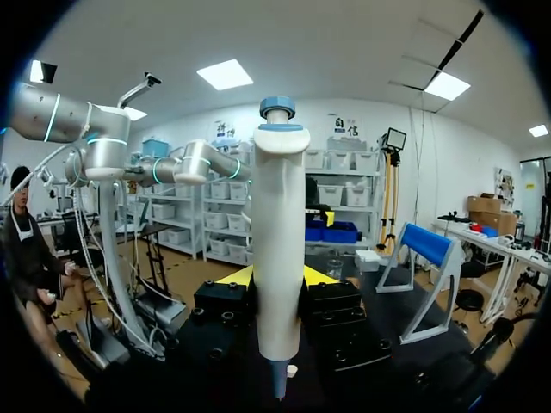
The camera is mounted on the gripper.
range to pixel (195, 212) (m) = 2.79
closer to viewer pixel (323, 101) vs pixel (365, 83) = pixel (365, 83)
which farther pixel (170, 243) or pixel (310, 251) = pixel (170, 243)
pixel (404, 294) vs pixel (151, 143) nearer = pixel (404, 294)
